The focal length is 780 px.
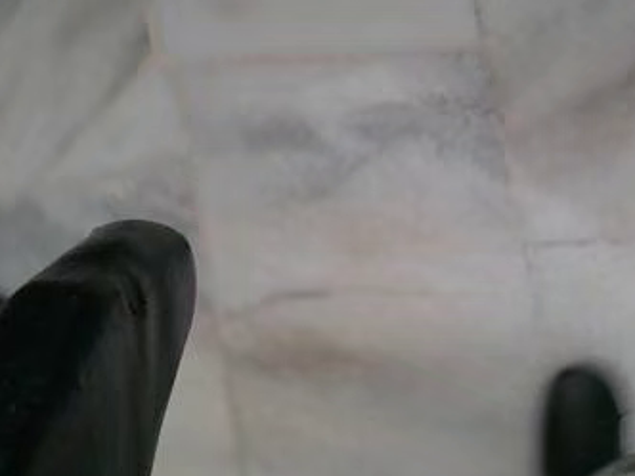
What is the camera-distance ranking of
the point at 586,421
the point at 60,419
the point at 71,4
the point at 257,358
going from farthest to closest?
the point at 71,4 > the point at 257,358 > the point at 586,421 > the point at 60,419

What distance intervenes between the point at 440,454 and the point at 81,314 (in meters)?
0.600

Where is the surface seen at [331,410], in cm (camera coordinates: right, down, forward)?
(1.2, 14.4, 65.8)

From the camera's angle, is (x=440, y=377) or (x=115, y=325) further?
(x=440, y=377)

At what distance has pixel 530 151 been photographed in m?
0.654

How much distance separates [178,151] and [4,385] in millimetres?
666

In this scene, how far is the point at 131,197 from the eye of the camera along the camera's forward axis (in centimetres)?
71.9

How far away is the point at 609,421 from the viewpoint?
608 millimetres

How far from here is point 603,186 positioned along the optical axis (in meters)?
0.639

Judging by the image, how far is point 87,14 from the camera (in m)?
0.761

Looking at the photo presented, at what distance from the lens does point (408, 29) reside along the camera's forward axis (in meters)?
0.691

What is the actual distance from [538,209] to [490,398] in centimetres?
16.3

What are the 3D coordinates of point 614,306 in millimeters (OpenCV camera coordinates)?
(244, 57, 624)

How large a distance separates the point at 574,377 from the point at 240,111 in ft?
1.217

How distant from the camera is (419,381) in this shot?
25.45 inches

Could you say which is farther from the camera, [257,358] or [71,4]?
[71,4]

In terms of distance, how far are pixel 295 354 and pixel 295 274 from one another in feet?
0.224

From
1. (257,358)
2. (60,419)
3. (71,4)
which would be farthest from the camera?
(71,4)

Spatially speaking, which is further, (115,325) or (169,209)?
(169,209)

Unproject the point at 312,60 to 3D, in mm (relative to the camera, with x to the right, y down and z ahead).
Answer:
(-4, -161, 704)

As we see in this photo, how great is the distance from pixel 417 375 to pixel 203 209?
0.781ft

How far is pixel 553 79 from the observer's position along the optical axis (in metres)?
0.659

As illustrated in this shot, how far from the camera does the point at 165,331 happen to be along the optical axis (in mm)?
90
